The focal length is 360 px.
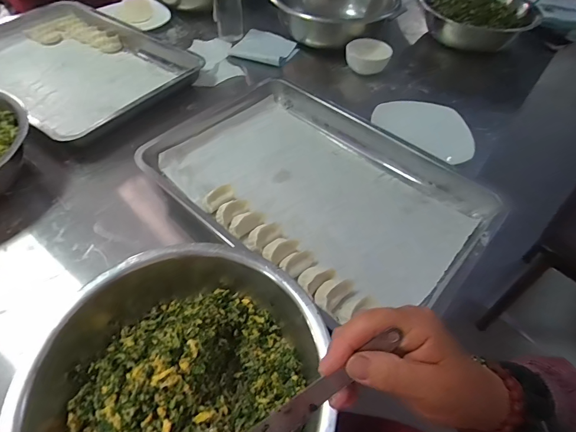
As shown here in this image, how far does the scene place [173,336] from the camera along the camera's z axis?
35.9cm

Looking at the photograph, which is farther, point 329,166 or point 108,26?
point 108,26

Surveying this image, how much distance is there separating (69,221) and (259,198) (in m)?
0.290

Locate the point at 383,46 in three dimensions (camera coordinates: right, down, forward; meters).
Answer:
(0.219, -0.388, 0.816)

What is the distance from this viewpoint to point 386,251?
1.604ft

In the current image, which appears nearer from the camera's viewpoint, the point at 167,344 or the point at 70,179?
the point at 167,344

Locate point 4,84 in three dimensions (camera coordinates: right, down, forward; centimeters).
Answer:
(-60.1, -28.0, 75.6)

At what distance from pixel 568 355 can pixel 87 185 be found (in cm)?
158.5

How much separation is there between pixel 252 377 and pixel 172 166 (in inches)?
14.54

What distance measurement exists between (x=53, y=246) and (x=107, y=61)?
1.714 ft

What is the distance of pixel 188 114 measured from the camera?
0.729m

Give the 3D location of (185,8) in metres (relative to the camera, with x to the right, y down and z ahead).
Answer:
(-0.294, -0.592, 1.018)

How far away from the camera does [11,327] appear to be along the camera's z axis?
0.433 meters

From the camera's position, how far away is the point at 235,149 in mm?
658

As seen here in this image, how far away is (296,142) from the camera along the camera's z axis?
681 millimetres

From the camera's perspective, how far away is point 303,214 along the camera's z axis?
0.556 m

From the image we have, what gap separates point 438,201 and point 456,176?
48 millimetres

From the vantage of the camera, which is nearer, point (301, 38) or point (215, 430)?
point (215, 430)

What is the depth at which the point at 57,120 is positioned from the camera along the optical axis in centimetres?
68.3

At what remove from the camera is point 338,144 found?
26.81 inches

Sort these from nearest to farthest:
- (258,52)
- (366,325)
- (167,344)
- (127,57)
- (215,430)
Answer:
(366,325) → (215,430) → (167,344) → (127,57) → (258,52)

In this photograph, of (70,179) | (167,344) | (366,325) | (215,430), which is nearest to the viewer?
(366,325)

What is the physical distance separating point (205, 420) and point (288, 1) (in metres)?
0.974
